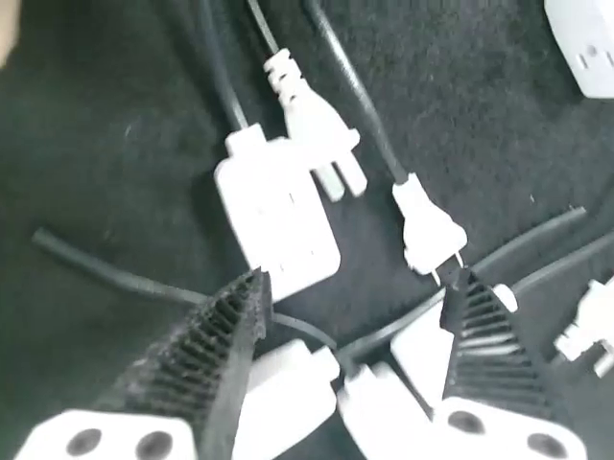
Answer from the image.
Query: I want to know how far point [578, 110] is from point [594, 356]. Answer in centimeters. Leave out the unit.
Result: 13.7
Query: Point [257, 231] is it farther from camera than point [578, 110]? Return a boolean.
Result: False
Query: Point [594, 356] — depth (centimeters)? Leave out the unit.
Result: 24.0
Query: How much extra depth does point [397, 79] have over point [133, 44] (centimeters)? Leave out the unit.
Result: 2.8
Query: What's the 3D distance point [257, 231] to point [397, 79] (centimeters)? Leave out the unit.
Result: 8.1
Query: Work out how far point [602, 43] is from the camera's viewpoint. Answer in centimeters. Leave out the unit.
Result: 16.2
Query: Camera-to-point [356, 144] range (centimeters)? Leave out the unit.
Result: 16.8
